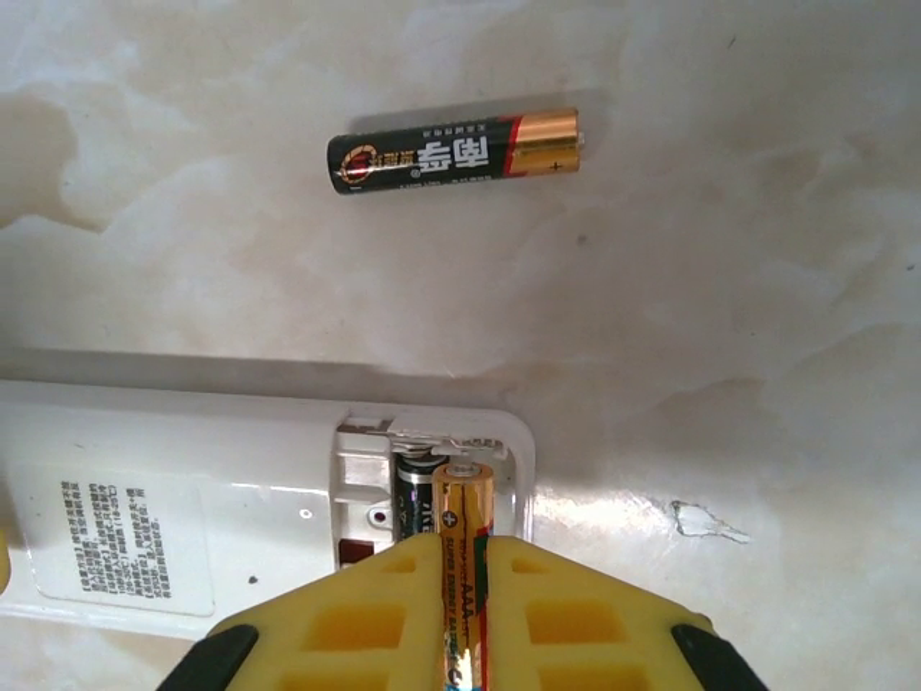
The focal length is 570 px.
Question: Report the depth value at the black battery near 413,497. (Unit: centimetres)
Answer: Depth: 10.2 cm.

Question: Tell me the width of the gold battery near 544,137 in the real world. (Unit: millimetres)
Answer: Probably around 11 mm.

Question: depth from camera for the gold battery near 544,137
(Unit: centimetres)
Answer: Looks like 9.1 cm.

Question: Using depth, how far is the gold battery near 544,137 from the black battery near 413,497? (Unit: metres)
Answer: Estimated: 0.066 m.

